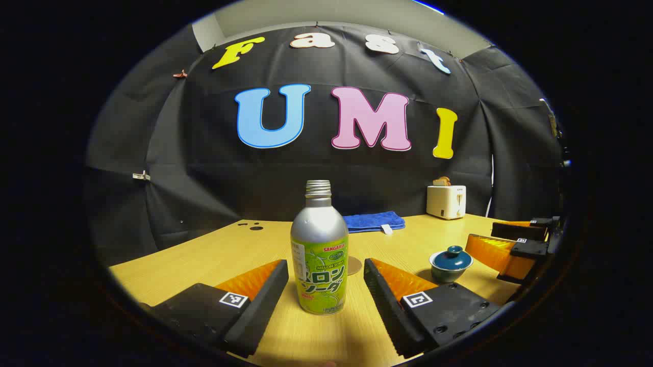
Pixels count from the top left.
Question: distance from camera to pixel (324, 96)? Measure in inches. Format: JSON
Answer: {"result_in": 21.8}

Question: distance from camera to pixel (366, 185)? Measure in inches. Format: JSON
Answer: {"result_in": 25.8}

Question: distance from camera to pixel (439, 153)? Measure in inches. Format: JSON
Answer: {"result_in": 25.1}

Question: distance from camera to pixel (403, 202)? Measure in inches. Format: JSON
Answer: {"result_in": 27.5}

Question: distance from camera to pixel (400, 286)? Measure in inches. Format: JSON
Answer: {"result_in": 3.3}

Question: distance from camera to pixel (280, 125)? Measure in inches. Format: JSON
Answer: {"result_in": 22.2}

